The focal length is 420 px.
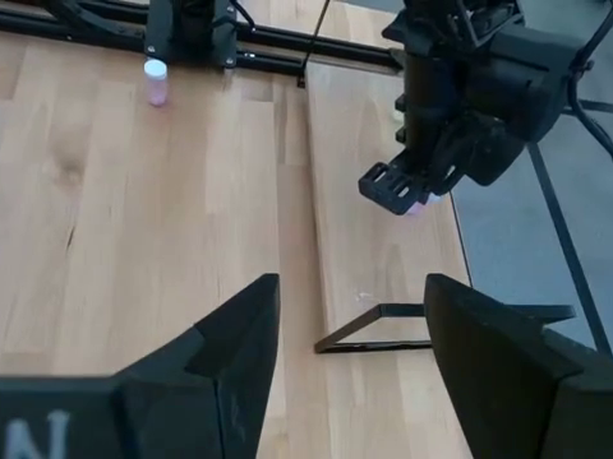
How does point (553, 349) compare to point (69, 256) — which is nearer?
point (553, 349)

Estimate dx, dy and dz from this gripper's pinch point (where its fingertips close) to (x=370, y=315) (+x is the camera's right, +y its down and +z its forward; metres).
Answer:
(0.043, 0.054, 0.234)

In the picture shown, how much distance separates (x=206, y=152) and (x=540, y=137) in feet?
1.290

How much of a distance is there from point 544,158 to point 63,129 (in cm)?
209.0

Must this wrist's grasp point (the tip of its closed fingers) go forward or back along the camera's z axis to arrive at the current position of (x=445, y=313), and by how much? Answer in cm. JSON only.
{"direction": "back", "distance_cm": 1.9}

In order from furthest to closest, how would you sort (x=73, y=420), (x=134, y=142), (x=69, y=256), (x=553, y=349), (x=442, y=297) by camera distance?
(x=134, y=142) > (x=69, y=256) > (x=442, y=297) > (x=553, y=349) > (x=73, y=420)

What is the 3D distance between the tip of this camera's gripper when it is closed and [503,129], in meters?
0.299

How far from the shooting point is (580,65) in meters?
0.285

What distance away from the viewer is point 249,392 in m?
0.082

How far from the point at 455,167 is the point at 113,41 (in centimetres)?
48.7

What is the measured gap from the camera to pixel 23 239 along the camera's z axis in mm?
444

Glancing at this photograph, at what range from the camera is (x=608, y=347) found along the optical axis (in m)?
1.631

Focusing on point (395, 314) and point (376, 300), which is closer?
point (395, 314)

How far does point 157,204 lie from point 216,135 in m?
0.130

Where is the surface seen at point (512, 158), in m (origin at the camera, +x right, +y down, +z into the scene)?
(0.180, -0.062, 0.357)

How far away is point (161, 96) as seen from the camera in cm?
54.2

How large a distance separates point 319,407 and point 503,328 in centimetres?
42.8

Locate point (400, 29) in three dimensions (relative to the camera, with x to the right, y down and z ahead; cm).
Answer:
(7.7, -16.5, 33.7)

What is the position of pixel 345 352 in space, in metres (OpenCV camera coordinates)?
(0.046, 0.146, 0.491)

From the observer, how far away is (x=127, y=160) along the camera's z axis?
514mm

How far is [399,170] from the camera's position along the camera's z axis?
0.409 meters

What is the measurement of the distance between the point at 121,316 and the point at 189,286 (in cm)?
7.7

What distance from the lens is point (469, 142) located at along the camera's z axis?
1.212ft

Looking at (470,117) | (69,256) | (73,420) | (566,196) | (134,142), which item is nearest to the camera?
(73,420)

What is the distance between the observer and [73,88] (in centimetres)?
53.2

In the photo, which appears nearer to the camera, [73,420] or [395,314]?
[73,420]

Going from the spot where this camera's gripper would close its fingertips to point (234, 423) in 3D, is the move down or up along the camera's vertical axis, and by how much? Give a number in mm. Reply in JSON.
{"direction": "down", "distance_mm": 17}
